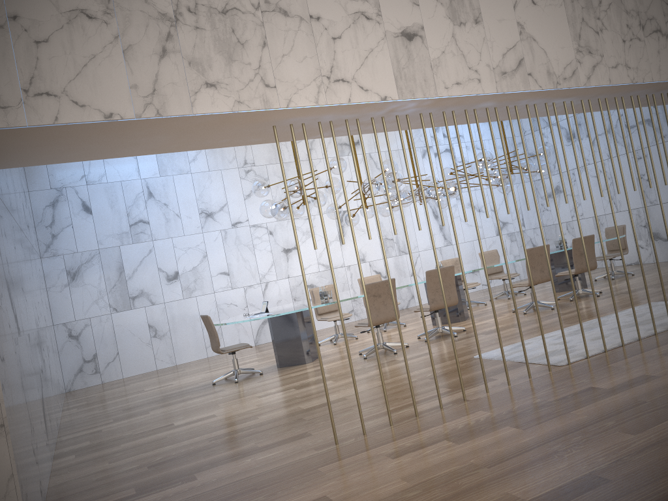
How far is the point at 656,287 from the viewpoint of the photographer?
906 centimetres

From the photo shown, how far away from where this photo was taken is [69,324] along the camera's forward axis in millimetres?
10677

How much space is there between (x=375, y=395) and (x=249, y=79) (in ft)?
10.5

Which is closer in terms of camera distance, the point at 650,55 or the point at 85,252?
the point at 650,55

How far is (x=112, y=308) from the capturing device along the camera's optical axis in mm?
11005

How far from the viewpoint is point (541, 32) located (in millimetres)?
5245

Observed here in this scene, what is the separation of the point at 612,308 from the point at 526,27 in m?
4.45

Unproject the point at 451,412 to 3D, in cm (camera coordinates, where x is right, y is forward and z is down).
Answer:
(93, 457, 128)

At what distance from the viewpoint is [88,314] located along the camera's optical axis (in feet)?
35.5

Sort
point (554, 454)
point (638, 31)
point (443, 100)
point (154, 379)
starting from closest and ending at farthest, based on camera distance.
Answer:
point (554, 454) < point (443, 100) < point (638, 31) < point (154, 379)

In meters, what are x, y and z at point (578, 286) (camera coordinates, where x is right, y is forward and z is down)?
(4.07, 9.64, 0.60)

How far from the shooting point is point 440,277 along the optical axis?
485 centimetres

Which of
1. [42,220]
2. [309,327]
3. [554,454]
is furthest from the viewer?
[42,220]

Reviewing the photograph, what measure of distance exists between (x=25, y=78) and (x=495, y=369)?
4.67 metres

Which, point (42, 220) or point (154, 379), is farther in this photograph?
point (42, 220)

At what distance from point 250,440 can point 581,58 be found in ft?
15.1

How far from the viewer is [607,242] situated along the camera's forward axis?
38.7 ft

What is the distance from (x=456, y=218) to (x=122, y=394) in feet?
29.2

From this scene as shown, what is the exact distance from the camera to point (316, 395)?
20.2 feet

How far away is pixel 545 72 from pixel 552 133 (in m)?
0.61

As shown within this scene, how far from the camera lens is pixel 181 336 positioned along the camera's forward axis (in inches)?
451

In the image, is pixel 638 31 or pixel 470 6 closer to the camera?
pixel 470 6

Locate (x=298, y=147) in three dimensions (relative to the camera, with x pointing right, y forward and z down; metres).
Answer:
(-0.79, 12.89, -2.29)
